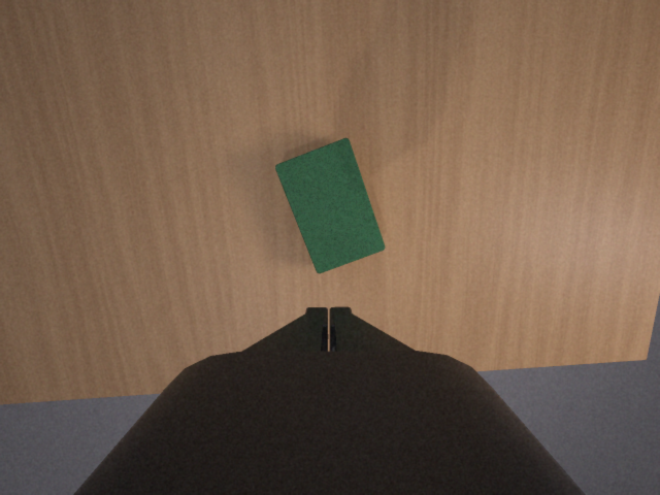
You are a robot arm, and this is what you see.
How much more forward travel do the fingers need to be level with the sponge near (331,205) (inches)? 5.4
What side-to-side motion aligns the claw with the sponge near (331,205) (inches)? right by 0.1
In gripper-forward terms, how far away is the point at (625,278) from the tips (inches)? 7.0
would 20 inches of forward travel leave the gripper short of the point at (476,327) No
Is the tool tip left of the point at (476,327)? Yes
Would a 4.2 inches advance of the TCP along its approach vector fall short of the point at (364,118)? Yes
